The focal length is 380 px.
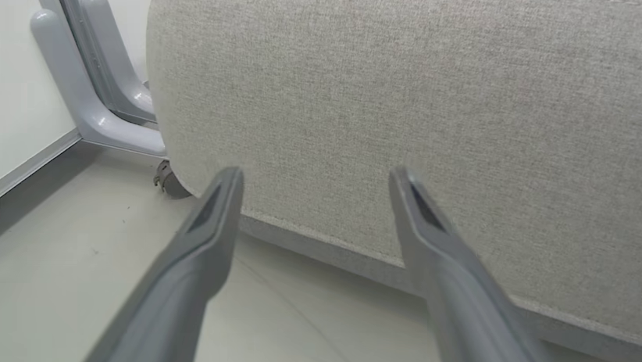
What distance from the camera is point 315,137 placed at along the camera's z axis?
0.27 metres

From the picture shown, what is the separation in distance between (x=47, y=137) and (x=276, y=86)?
42.9cm

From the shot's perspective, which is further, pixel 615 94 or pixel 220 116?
pixel 220 116

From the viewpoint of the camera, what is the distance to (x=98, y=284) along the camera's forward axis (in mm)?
454

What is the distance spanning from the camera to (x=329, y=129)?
26.3 cm

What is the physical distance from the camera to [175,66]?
29.9 centimetres

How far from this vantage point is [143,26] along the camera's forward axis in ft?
2.02

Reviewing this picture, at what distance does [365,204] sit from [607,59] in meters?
0.17

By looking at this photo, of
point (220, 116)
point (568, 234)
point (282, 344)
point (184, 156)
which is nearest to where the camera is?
point (568, 234)

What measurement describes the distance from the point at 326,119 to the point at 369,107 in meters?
0.03

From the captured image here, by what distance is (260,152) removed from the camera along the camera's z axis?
0.30 meters

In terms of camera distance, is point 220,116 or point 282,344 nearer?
point 220,116

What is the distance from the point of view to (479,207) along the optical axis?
0.821 feet

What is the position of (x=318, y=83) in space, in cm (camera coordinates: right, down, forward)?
(-0.1, -6.4, 24.7)

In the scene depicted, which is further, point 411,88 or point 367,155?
point 367,155

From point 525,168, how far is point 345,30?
13.4 cm

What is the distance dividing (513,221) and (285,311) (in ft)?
0.88

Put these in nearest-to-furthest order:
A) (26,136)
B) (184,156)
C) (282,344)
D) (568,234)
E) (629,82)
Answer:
(629,82) < (568,234) < (184,156) < (282,344) < (26,136)

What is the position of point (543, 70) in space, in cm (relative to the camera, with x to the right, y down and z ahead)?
(11.7, -5.8, 19.3)

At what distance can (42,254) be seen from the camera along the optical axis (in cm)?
48.4

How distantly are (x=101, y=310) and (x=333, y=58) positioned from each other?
385mm

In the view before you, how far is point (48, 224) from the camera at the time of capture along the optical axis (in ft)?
1.71

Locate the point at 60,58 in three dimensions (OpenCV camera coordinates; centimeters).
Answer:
(-34.8, -16.4, 49.8)
